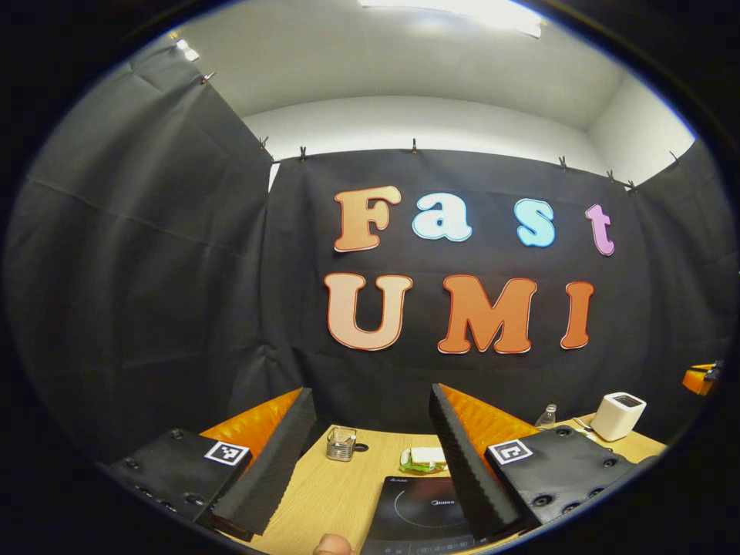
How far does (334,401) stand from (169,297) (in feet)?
2.40

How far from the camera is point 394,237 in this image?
3.020 ft

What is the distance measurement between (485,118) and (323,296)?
1.84 metres

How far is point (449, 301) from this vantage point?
2.745 ft

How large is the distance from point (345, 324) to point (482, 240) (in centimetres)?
62.4

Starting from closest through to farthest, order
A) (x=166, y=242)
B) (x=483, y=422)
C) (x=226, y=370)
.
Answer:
(x=483, y=422)
(x=166, y=242)
(x=226, y=370)

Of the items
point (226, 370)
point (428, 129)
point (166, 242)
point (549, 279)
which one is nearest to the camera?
point (166, 242)

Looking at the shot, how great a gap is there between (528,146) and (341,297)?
170.8 centimetres

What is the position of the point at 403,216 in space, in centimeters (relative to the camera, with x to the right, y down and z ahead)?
(13.1, -27.2, 93.2)

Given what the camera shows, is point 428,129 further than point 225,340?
Yes

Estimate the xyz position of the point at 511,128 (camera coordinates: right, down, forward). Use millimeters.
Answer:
(1063, -1279, 1297)

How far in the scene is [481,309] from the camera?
2.650 ft

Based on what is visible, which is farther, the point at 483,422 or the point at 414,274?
the point at 414,274

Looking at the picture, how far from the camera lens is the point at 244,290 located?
79.1 cm

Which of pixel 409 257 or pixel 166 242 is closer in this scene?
pixel 166 242

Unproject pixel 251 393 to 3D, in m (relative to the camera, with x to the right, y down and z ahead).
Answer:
(-0.423, 0.469, 0.718)

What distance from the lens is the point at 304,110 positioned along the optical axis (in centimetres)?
153.3

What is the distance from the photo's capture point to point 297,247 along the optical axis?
98.2 centimetres

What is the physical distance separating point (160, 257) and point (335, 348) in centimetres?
69.0

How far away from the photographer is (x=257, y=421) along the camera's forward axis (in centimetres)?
9.0

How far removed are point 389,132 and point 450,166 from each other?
2.095 feet

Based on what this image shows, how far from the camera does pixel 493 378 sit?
0.75m

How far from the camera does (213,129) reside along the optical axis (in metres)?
0.55
